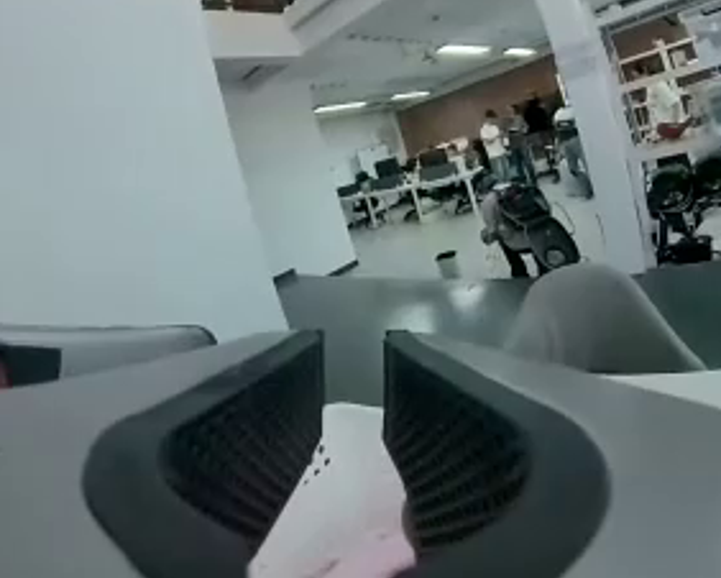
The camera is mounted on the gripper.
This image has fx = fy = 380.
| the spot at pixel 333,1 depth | 2.68 m |
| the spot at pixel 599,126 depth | 1.92 m |
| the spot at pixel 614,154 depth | 1.95 m |
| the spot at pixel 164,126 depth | 1.14 m |
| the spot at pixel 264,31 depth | 2.92 m |
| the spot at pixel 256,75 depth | 3.91 m |
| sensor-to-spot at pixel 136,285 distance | 1.09 m |
